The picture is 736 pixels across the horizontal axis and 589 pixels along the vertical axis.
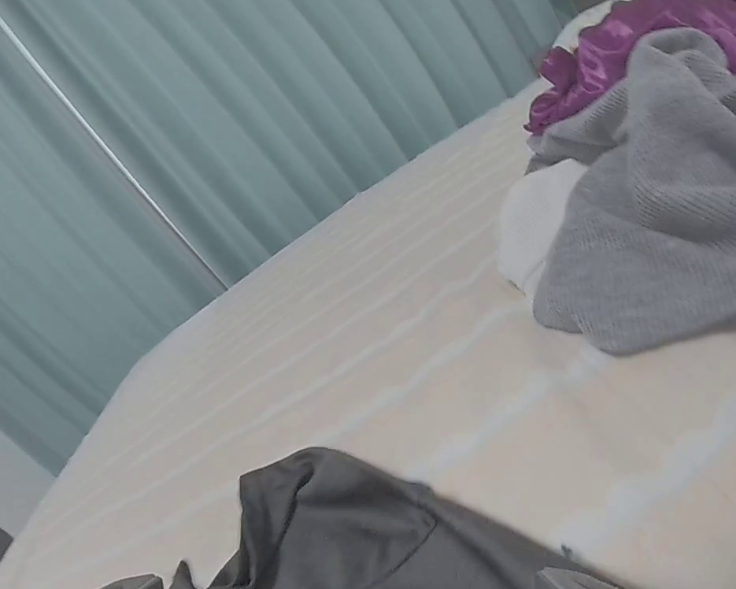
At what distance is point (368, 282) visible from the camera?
48.6 cm

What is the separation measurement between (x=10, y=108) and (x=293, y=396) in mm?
1687

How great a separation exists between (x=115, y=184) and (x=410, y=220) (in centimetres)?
122.7

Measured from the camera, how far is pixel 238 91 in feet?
4.11

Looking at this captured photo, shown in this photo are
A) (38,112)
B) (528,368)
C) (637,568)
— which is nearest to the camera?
(637,568)

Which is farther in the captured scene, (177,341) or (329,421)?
(177,341)

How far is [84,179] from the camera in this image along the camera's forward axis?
1.29 meters

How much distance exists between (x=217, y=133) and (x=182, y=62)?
266 mm

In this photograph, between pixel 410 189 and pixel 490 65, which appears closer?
pixel 410 189

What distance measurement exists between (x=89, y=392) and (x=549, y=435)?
6.684 ft

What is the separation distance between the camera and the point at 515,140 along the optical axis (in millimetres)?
638

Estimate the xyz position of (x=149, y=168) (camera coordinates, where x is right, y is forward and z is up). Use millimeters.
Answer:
(-740, 1307, 459)

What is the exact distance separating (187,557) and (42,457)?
7.888ft

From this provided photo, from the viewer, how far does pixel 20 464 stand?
168.1 cm

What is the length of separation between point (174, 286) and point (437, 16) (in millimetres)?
1300

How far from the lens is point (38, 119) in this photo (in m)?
1.19

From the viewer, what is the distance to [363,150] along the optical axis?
4.420ft

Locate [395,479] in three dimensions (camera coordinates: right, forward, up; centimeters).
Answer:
(1.4, 18.4, -8.9)

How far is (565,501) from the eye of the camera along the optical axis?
14.4 cm

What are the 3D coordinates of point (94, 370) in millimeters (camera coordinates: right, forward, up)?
(-1231, 1581, -298)

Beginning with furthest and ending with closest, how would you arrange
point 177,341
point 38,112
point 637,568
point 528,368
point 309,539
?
point 38,112, point 177,341, point 528,368, point 309,539, point 637,568

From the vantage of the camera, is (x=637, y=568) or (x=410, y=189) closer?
(x=637, y=568)

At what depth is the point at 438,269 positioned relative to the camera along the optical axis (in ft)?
1.30
